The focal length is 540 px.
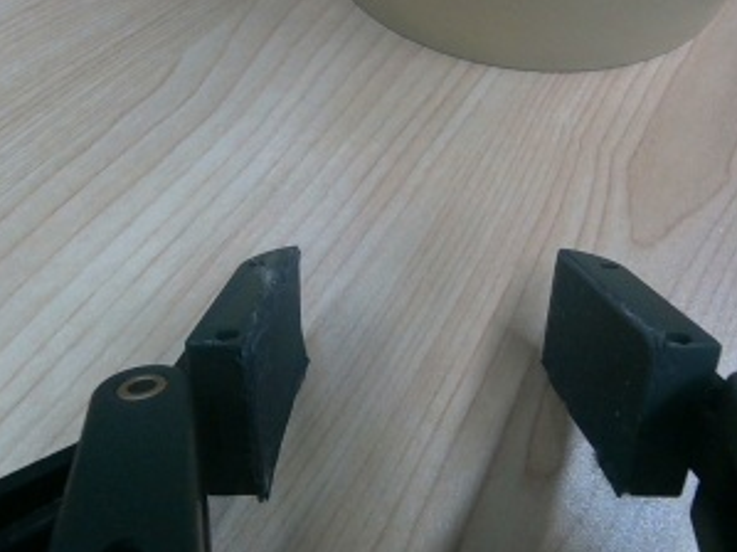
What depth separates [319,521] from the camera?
0.10 metres

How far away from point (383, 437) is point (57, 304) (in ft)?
0.25

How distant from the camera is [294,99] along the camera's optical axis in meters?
0.14

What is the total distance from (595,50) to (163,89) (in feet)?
0.39

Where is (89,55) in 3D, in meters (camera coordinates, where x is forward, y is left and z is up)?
(0.154, 0.080, 0.063)

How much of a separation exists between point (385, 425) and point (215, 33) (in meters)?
0.12

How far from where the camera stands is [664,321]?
0.230 ft

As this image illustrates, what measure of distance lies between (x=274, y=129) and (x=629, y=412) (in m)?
0.11

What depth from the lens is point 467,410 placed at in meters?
0.10

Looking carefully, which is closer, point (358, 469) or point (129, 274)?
point (358, 469)

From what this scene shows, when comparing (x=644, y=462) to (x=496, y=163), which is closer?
(x=644, y=462)

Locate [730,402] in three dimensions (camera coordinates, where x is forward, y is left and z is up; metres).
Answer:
(0.064, -0.045, -0.016)

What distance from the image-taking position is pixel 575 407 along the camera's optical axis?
0.09 m

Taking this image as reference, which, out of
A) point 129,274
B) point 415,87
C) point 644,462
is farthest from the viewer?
point 415,87

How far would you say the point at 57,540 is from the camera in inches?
1.82

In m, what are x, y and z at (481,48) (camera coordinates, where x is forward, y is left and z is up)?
(0.147, -0.031, 0.063)

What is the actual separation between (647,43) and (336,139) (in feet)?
0.29

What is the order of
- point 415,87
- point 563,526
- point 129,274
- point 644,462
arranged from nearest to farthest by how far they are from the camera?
1. point 644,462
2. point 563,526
3. point 129,274
4. point 415,87

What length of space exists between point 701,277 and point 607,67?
2.62 inches

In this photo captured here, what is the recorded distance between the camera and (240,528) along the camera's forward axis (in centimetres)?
9.5

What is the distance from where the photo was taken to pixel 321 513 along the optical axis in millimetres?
96

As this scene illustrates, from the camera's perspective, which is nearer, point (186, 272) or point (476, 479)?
point (476, 479)

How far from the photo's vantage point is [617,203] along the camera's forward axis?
128mm
